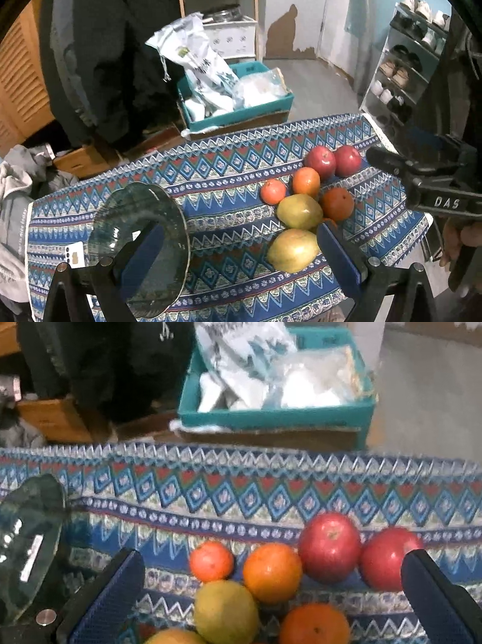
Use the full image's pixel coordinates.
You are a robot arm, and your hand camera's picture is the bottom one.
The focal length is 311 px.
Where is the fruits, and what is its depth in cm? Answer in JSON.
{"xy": [272, 593], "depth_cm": 27.9}
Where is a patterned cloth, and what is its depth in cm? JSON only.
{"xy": [237, 487], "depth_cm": 39.6}
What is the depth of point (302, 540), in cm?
31.6
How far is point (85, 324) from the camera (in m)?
0.491
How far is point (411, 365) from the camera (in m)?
1.238
